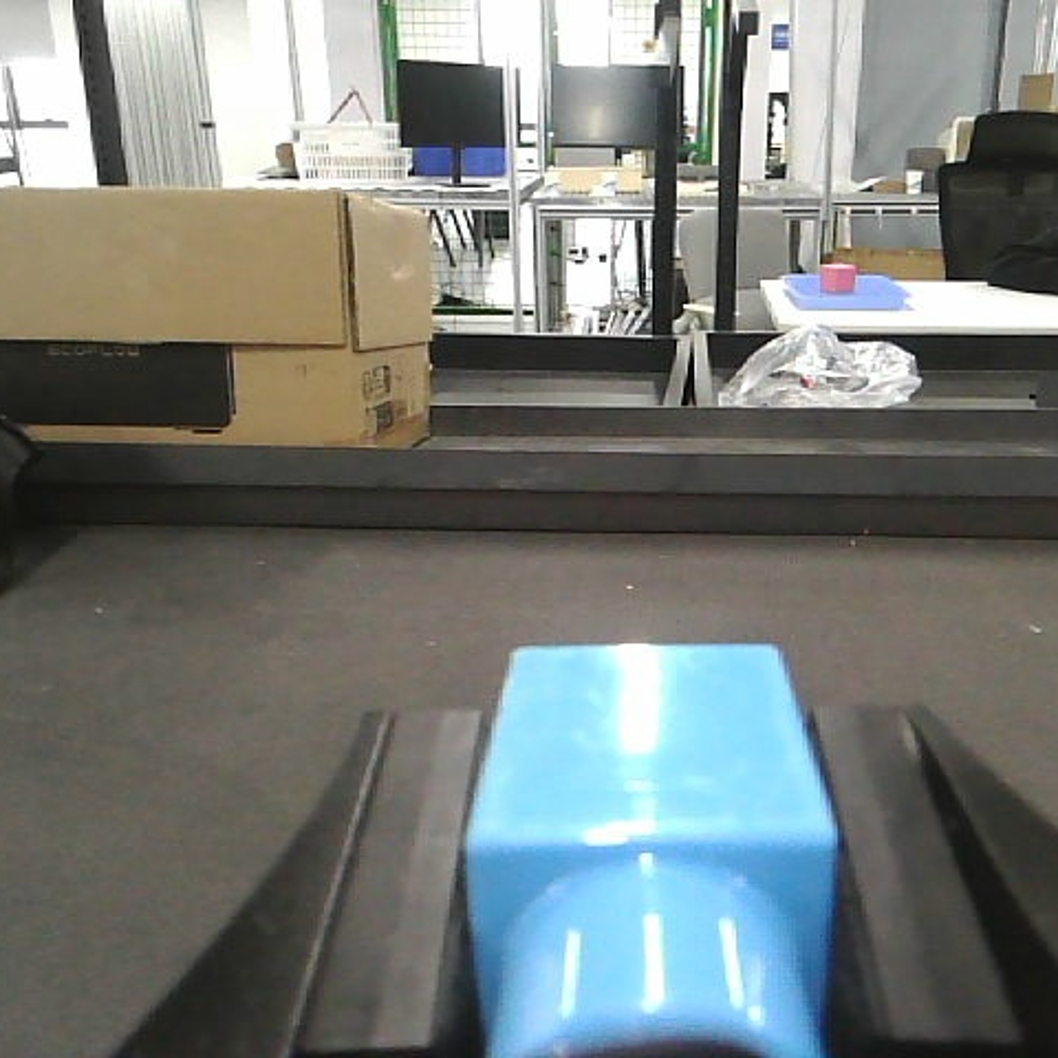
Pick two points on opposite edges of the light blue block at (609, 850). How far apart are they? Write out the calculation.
Actual size ≈ 2.8 cm
Edge pixels: (466, 850), (836, 850)
Apparent size = 836 - 466 = 370 px
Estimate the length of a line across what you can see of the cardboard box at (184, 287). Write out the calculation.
Actual size ≈ 21.4 cm
Edge pixels: (183, 441), (185, 189)
Apparent size = √((185 - 183)² + (441 - 189)²) = 252 px
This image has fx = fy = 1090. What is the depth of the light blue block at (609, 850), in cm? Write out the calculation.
Depth = focal length · actual size / apparent size = 1090 · 2.8 / 370 = 8.2 cm
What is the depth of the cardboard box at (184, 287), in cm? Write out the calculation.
Depth = focal length · actual size / apparent size = 1090 · 21.4 / 252 = 92.6 cm
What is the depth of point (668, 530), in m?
0.95
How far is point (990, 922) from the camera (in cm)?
8.0
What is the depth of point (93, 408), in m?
0.96
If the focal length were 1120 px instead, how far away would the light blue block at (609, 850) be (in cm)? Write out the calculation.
Depth = focal length · actual size / apparent size = 1120 · 2.8 / 370 = 8.5 cm
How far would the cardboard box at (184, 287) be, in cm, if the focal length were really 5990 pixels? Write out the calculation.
Depth = focal length · actual size / apparent size = 5990 · 21.4 / 252 = 508.7 cm
